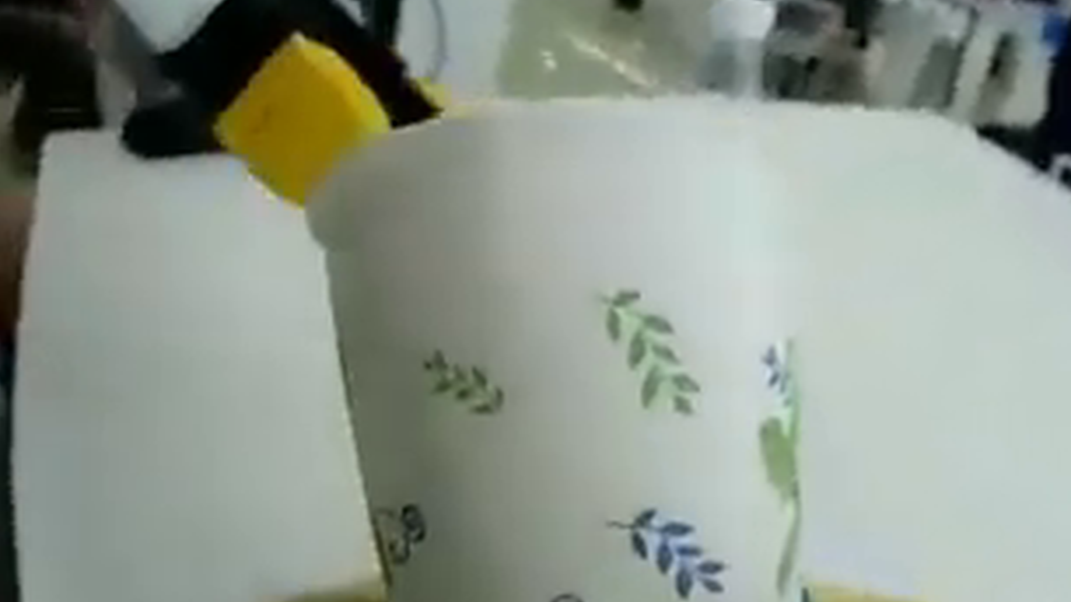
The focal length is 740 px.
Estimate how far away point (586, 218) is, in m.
0.076
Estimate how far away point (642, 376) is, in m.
0.076
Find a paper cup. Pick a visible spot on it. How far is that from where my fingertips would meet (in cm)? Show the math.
Where the fingertips would meet: at (662, 568), depth ~ 12.8 cm
Paper cup: at (558, 278), depth ~ 7.5 cm
Forward = object depth - fingertip depth = 7.5 - 12.8 = -5.3 cm
Right of the fingertips ~ -1.6 cm
Down from the fingertips ~ -5.4 cm
Straight-line distance = sqrt(forward**2 + right**2 + down**2) = sqrt((-5.3)**2 + (-1.6)**2 + (-5.4)**2) = 7.7 cm
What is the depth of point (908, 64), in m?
3.424
